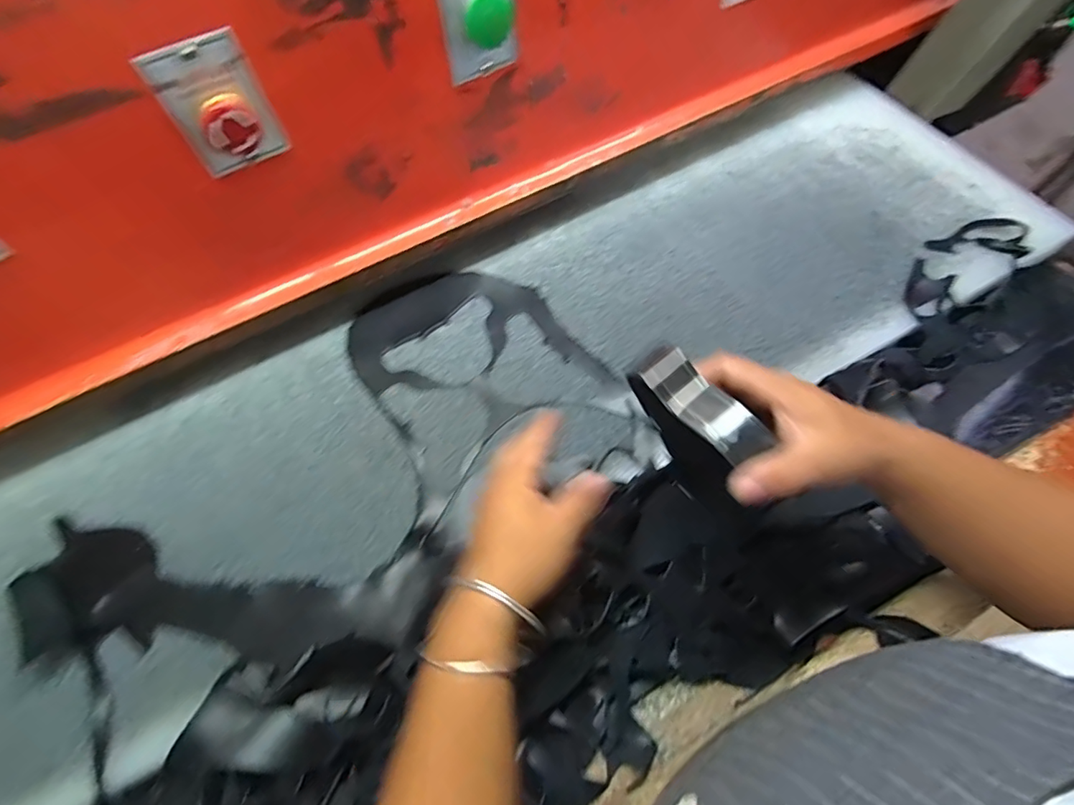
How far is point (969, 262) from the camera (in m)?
0.581
